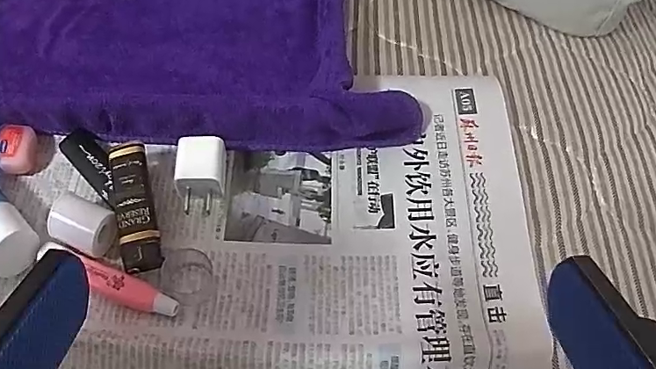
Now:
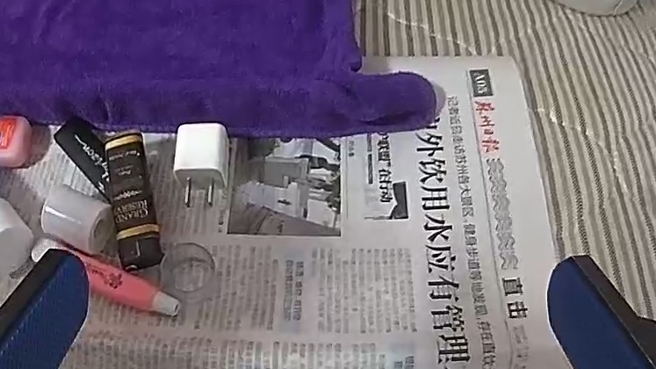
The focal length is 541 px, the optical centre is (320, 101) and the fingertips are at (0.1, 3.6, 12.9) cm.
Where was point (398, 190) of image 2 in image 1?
[385, 201]
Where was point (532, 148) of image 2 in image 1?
[514, 163]
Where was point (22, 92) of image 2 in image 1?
[28, 103]
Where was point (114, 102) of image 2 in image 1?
[118, 115]
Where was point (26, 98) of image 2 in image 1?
[32, 109]
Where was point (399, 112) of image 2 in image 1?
[387, 129]
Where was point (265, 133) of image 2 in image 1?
[261, 146]
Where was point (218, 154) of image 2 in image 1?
[215, 165]
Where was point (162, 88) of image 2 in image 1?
[164, 102]
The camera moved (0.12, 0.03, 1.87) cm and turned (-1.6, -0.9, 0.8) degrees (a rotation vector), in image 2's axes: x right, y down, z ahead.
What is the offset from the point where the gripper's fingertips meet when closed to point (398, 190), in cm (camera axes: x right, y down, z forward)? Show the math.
In image 1: (385, 201)
Lens distortion: small
With the camera's turn undone = (385, 201) rotated by (1.6, 0.9, -0.8) degrees = (395, 185)
Parallax in y = 185 − 190 = -5 px, too small to triangulate
Depth ≈ 29.3 cm
Right of the camera = (x − centre x) × depth / focal length = (398 − 320) × 29.3 / 541 = 4.2 cm
Down from the camera = (y − centre y) × depth / focal length = (190 − 101) × 29.3 / 541 = 4.8 cm
From the fingertips = (right, down, depth) − fingertips = (4.2, 4.8, 29.3) − (0.1, 3.6, 12.9) = (4.1, 1.2, 16.4) cm
Between the fingers? no
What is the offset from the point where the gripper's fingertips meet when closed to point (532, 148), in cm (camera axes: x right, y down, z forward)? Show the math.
In image 1: (514, 163)
Lens distortion: small
With the camera's turn undone = (514, 163) rotated by (1.6, 0.9, -0.8) degrees = (524, 145)
Parallax in x = 524 − 532 = -8 px, too small to triangulate
Depth ≈ 30.2 cm
Right of the camera ≈ 12.6 cm
Down from the camera ≈ 2.7 cm
From the fingertips = (right, down, depth) − fingertips = (12.6, 2.7, 30.2) − (0.1, 3.6, 12.9) = (12.5, -0.9, 17.3) cm
Between the fingers? no
